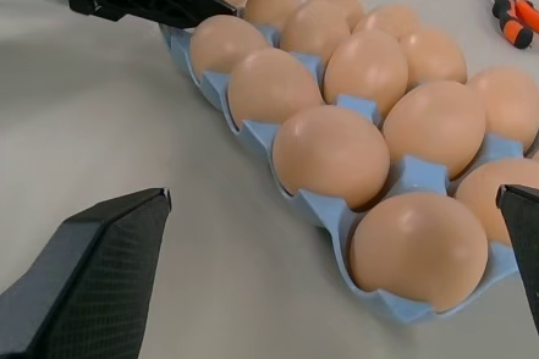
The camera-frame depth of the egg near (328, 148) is 0.179 m.
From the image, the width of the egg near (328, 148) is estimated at 0.045 m.
